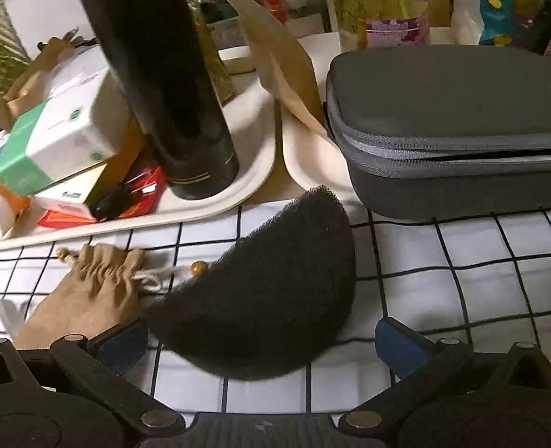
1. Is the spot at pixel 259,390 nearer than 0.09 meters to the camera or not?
No
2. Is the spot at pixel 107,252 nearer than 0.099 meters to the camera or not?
No
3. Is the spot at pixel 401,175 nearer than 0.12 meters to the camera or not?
No
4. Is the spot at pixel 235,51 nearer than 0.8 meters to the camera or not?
Yes
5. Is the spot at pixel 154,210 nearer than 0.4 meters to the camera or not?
Yes
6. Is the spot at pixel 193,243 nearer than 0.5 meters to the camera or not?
Yes
